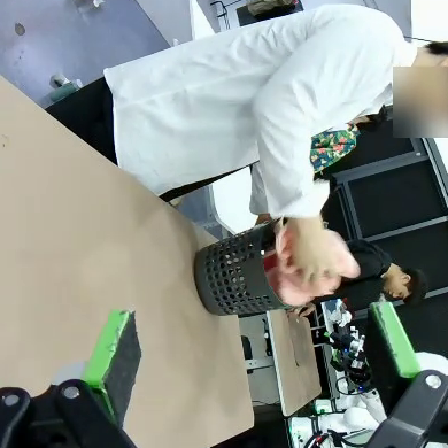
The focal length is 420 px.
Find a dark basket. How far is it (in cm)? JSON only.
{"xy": [230, 279], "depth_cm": 100.3}
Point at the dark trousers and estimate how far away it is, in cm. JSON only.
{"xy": [85, 110], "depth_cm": 88.6}
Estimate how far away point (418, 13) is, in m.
3.222
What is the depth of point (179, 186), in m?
1.029
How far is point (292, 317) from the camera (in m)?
2.502
